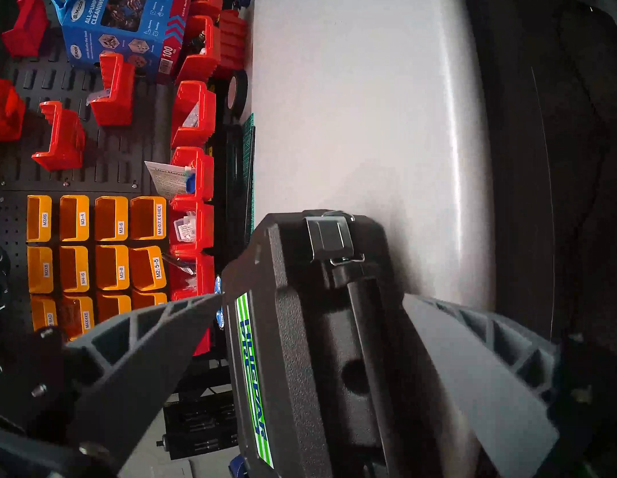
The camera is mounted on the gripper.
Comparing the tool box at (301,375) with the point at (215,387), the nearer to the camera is the tool box at (301,375).
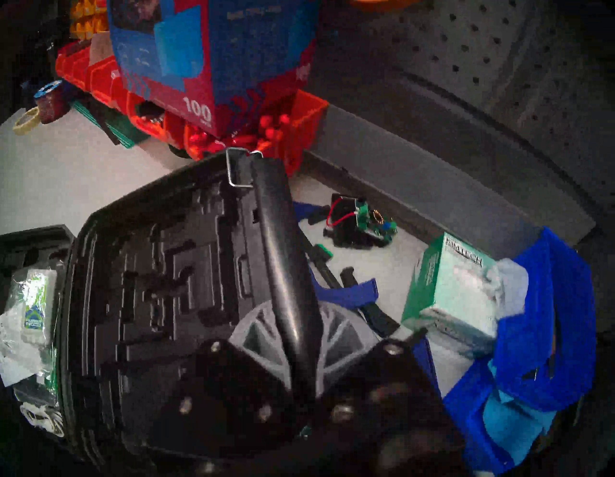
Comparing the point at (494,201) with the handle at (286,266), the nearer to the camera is the handle at (286,266).
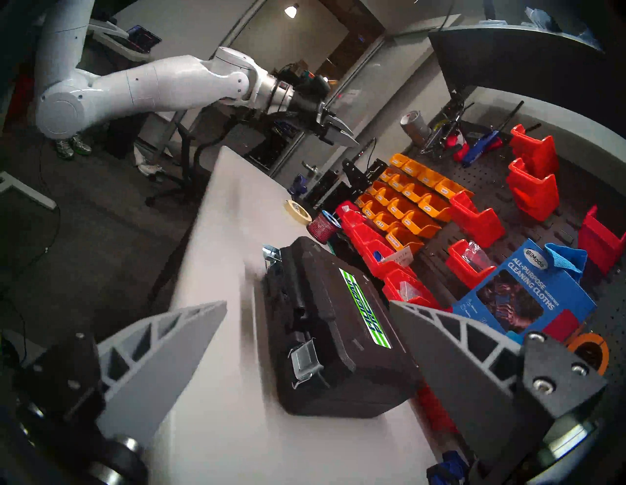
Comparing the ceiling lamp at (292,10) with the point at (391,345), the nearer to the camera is the point at (391,345).
